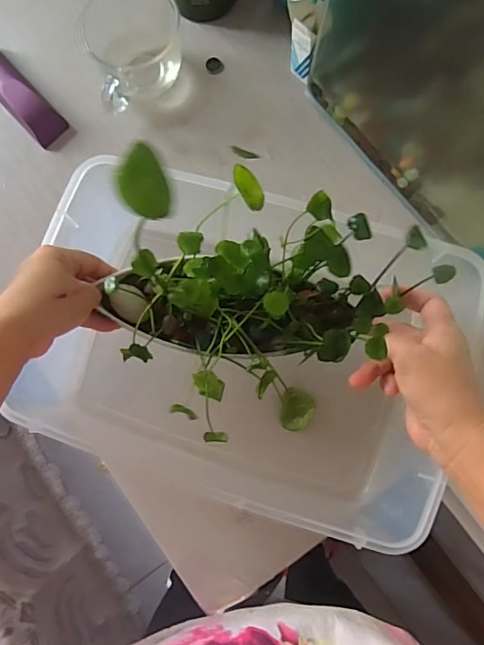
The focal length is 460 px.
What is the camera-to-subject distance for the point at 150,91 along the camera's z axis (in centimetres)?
55.4

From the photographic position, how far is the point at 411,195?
522 millimetres

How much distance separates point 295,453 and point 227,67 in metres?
0.457

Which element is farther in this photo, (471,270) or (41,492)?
(41,492)

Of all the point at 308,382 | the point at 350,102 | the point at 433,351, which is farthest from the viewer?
the point at 350,102

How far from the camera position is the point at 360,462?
0.479m

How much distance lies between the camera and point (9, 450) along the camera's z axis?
3.640 feet

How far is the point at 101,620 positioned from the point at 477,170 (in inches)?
42.32

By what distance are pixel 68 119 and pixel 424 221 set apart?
0.429m

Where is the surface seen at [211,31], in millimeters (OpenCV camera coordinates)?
(-40, -352, 576)

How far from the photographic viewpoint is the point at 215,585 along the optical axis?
0.463 metres

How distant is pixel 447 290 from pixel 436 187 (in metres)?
0.174

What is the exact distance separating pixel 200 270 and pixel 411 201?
0.960 ft

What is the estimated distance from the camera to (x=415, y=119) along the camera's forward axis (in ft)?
1.729

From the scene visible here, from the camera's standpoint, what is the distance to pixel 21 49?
1.886 ft

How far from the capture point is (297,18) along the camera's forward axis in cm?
49.6

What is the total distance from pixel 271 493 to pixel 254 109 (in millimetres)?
442

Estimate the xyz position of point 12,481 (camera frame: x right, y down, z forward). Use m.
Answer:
(-0.526, 0.365, 0.991)

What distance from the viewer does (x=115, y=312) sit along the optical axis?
0.403 meters

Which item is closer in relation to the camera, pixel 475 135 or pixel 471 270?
pixel 471 270

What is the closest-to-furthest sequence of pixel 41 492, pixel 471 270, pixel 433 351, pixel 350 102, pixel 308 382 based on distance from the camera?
pixel 433 351 < pixel 471 270 < pixel 308 382 < pixel 350 102 < pixel 41 492

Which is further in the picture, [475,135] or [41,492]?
[41,492]

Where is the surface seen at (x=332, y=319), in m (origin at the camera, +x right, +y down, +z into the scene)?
(0.076, -0.001, 0.411)
